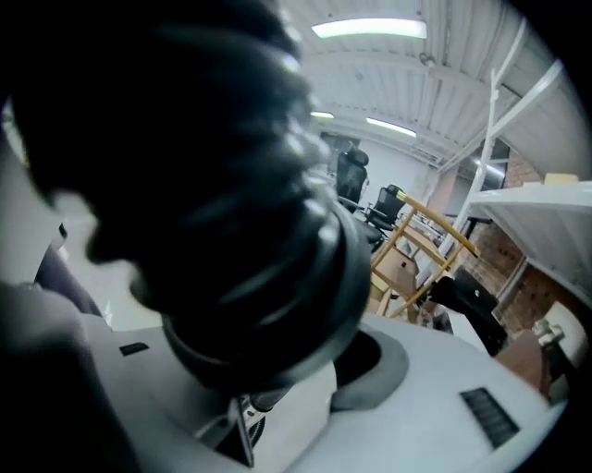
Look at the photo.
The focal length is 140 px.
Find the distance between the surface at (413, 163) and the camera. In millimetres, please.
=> 3399 mm
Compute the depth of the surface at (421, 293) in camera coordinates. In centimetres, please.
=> 44.3 cm
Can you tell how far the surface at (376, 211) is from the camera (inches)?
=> 54.8 in
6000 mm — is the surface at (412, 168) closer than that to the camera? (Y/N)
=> Y
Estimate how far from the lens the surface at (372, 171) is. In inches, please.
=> 158.2 in
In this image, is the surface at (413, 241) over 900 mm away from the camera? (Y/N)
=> N
